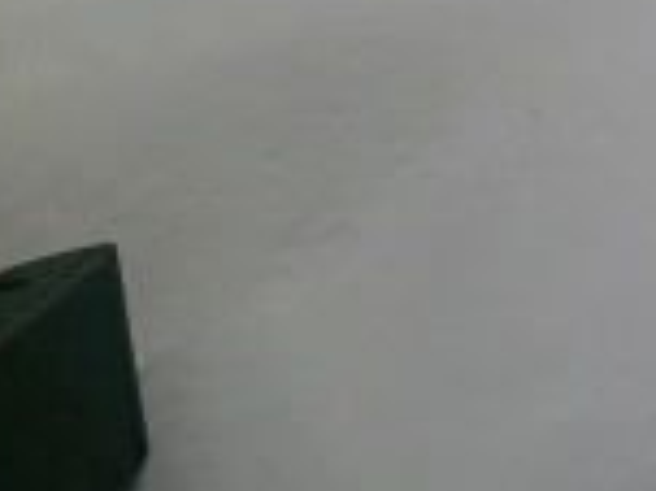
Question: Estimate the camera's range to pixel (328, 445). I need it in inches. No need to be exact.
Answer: 4in.

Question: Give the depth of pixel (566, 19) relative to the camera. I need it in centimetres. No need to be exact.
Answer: 12cm.

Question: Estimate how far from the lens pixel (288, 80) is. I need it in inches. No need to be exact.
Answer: 5in.

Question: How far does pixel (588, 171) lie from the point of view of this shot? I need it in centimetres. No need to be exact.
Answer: 11cm.

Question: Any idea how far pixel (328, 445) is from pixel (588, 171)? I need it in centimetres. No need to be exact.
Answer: 4cm.

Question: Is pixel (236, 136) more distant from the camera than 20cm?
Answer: No.

